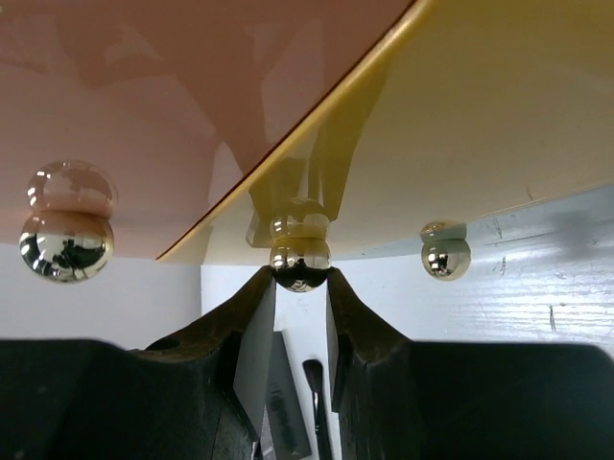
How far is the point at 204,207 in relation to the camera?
0.105 metres

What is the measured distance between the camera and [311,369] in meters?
0.394

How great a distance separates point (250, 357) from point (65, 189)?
60mm

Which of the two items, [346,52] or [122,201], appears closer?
[346,52]

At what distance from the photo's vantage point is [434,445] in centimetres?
2.9

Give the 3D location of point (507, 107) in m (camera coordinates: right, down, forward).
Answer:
(0.032, -0.020, 0.062)

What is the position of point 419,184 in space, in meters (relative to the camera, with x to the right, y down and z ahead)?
(0.027, -0.011, 0.096)

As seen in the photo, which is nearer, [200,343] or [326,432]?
[200,343]

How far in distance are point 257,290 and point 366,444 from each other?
0.203ft

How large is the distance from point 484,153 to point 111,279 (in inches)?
38.31

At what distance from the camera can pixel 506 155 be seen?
0.080m

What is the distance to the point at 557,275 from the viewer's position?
0.187m

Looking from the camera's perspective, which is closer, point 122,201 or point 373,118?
point 373,118

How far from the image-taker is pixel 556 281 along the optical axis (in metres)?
0.187

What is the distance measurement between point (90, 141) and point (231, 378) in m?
0.052

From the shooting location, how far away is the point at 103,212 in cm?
10.4

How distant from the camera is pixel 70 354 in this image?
33mm

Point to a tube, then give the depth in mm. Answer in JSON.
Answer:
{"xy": [288, 412], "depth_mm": 422}
